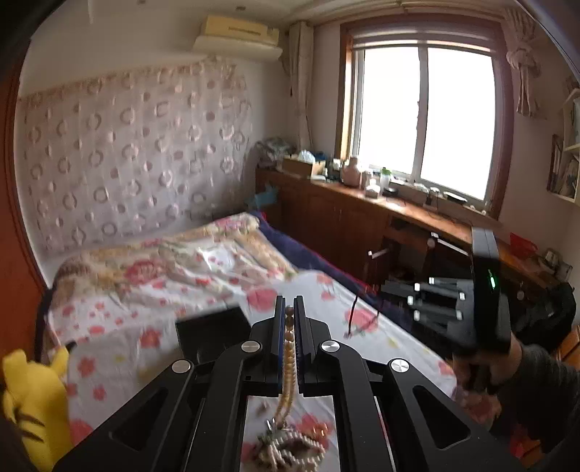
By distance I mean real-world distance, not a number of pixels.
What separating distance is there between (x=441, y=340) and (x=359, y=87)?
2.178 m

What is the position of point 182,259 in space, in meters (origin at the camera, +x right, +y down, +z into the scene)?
(-0.560, 0.066, 1.066)

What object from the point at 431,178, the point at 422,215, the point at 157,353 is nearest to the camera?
the point at 157,353

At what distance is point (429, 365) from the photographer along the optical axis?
0.331 metres

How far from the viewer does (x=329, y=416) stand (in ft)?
0.861

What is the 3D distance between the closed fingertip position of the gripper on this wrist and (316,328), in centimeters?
3.8

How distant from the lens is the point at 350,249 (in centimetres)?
161.2

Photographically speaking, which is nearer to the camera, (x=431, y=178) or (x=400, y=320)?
(x=400, y=320)

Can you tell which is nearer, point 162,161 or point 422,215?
point 422,215

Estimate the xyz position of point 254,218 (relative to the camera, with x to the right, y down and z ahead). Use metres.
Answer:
(-0.241, -0.191, 1.497)

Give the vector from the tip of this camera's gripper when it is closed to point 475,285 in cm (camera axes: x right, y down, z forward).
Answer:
(16.2, -0.1, 1.1)

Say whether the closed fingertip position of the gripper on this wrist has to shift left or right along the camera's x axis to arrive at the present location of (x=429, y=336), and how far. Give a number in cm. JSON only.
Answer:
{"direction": "right", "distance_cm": 14.0}

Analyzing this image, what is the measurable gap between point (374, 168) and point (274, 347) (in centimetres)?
192.4

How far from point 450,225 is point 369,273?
627mm

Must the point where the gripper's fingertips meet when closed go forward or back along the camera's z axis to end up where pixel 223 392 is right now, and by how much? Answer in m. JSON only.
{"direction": "back", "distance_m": 0.076}

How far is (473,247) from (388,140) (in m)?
1.875

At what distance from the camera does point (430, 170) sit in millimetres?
1413

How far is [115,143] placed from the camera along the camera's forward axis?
1.259m

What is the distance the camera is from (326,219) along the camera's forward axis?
5.648 feet

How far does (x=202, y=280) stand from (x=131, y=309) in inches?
13.80

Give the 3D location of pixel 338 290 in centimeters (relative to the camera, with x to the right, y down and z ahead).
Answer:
(12.2, 10.8, 54.4)

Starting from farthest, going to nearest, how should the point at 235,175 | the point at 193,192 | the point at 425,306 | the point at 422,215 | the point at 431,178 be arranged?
the point at 235,175, the point at 193,192, the point at 431,178, the point at 422,215, the point at 425,306

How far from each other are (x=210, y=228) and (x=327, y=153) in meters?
1.349

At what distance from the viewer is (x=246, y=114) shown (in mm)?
1908

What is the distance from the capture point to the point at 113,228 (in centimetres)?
152.7

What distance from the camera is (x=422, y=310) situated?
207 mm

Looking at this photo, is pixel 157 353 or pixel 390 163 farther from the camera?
pixel 390 163
